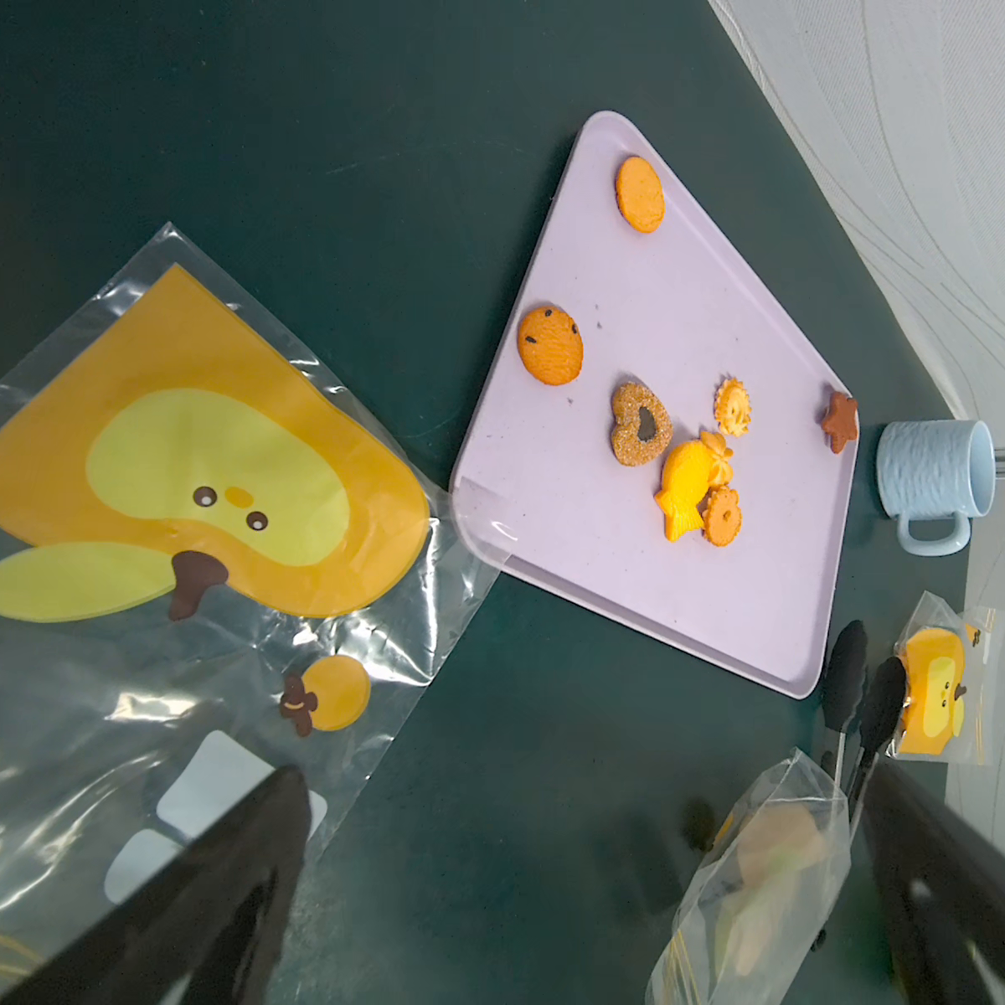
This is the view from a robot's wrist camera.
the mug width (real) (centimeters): 12.0
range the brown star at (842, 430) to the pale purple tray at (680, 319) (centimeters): 21.5
